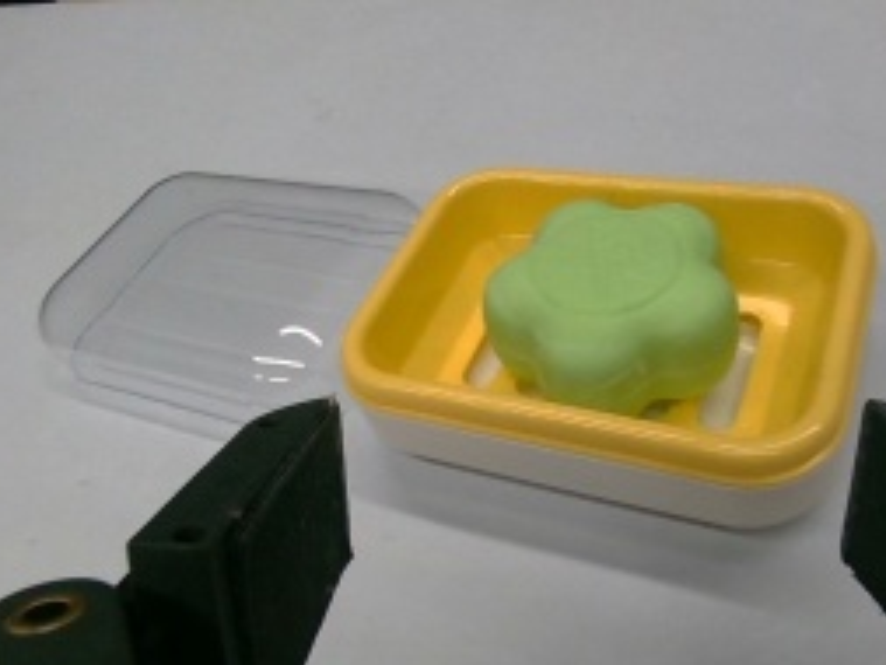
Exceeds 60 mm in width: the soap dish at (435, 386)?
Yes.
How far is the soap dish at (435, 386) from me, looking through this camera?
Maybe 190 mm.
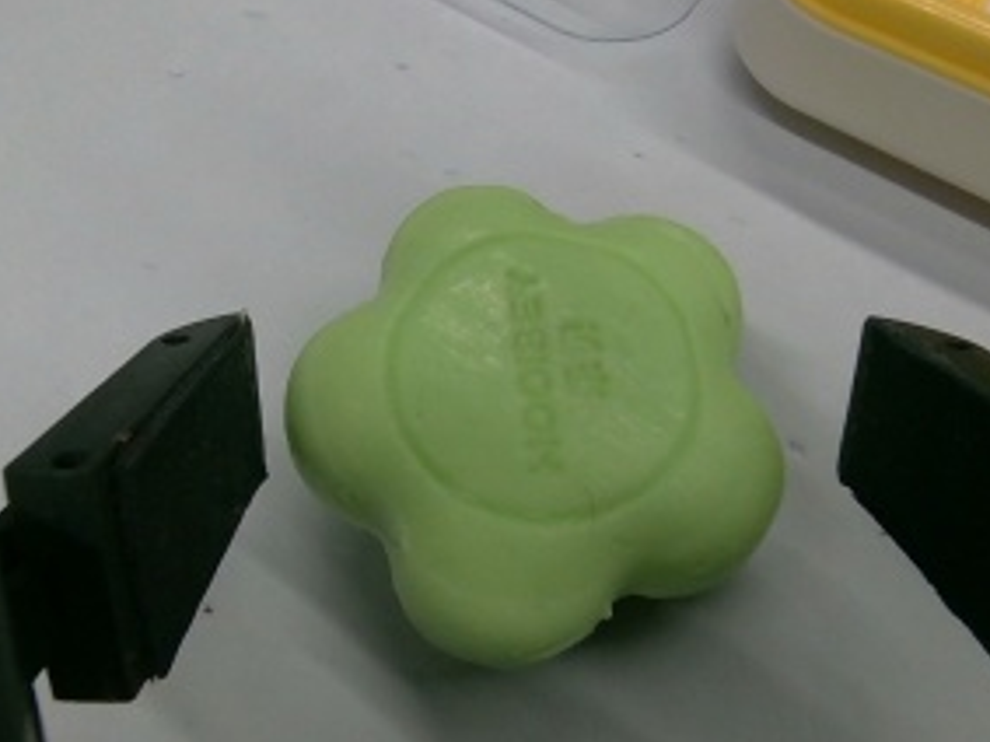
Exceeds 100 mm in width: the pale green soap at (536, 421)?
No.
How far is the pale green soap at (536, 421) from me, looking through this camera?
Maybe 91 mm.
